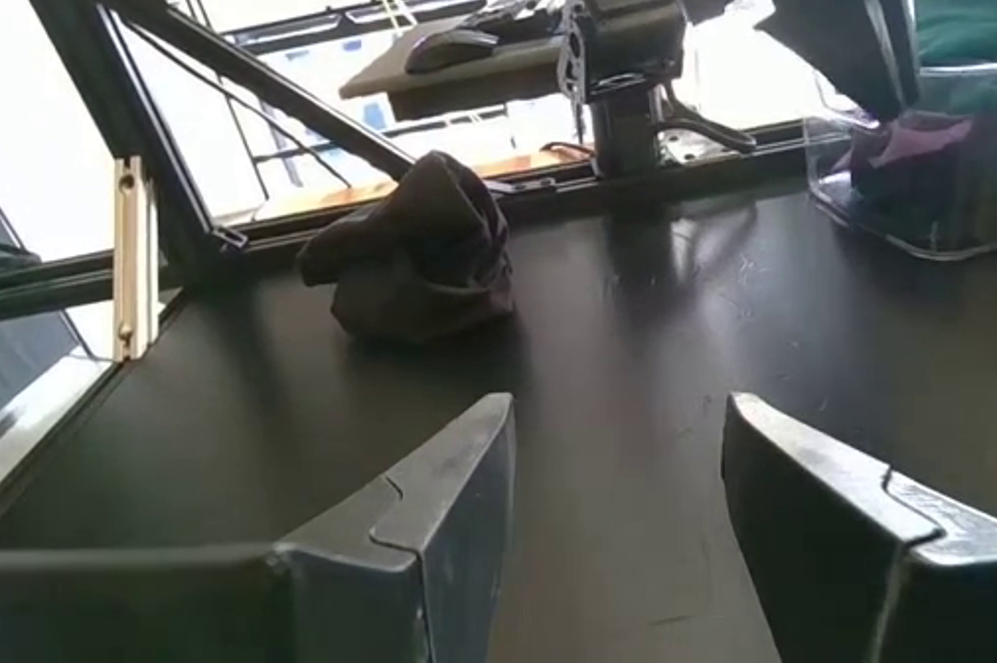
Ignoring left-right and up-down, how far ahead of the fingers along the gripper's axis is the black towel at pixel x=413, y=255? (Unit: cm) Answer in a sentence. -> The forward distance from the fingertips along the gripper's pointing direction to the black towel at pixel x=413, y=255 is 25 centimetres.
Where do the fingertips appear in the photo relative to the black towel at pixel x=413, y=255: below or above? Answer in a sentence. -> In the photo, the fingertips are below the black towel at pixel x=413, y=255.
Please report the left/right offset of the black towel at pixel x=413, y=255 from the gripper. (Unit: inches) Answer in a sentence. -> Taken left-right from the claw, the black towel at pixel x=413, y=255 is located 4 inches left.
